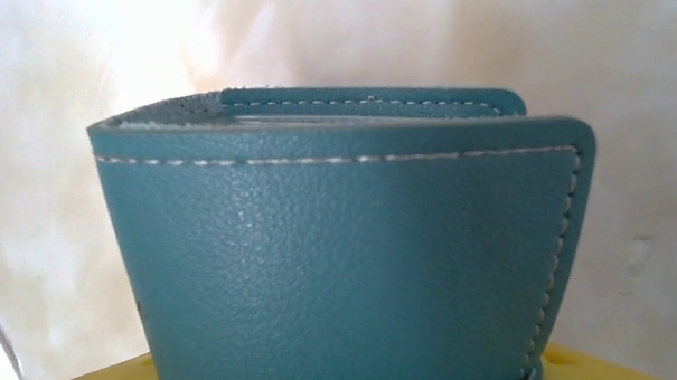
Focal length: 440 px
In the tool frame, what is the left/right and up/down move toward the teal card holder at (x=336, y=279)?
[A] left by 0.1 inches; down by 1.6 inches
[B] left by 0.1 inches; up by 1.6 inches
B
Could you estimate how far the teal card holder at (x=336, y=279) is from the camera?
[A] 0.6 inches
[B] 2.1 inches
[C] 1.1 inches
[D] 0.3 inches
B
